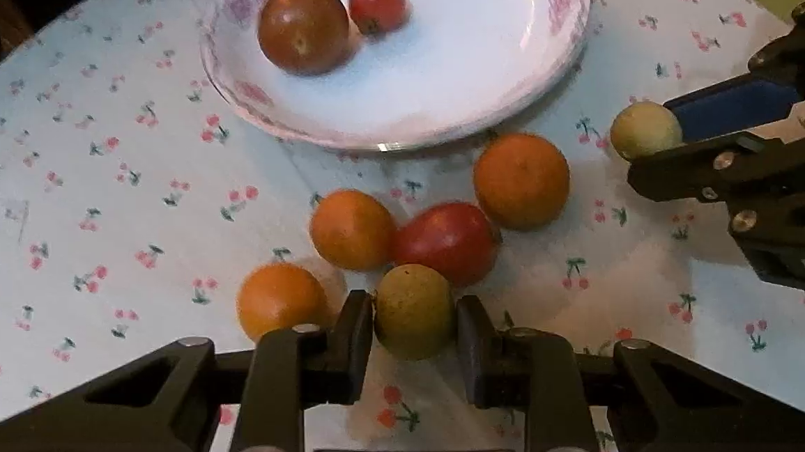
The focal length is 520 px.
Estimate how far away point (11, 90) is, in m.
0.273
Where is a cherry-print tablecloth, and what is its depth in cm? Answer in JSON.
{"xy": [61, 190], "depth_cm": 22.4}
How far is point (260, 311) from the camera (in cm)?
15.9
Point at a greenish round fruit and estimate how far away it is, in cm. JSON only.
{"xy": [413, 310], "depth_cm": 14.4}
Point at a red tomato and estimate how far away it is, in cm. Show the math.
Pixel: (446, 242)
Opposite edges: (406, 222), (495, 259)
Size in pixels = sqrt((495 - 406)^2 + (259 - 222)^2) = 96 px
Real size: about 3.3 cm
Depth = focal length * real size / size in pixels = 520 * 3.3 / 96 = 17.9 cm
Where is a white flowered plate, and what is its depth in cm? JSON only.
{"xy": [479, 92], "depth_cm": 22.1}
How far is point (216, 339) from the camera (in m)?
0.180
